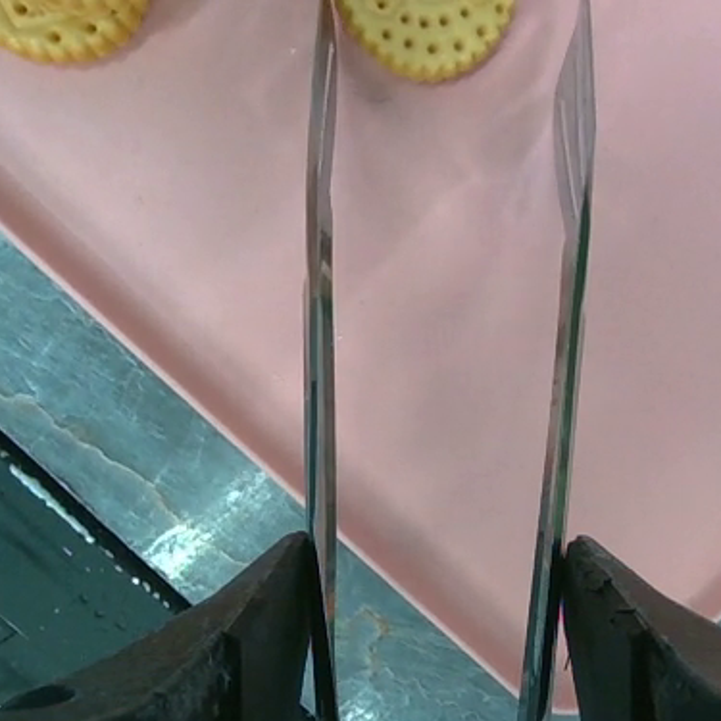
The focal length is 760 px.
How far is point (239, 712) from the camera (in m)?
0.095
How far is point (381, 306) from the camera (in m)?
0.219
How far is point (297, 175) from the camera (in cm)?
20.4
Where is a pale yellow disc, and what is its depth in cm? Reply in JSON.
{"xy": [431, 39], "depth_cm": 18.9}
